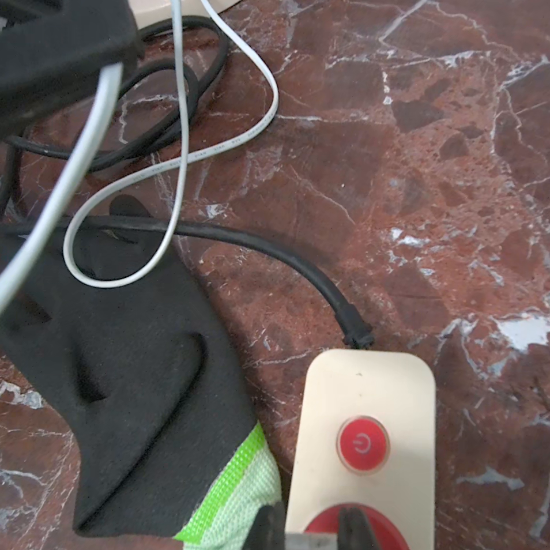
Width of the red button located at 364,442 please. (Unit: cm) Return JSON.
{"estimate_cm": 1.7}
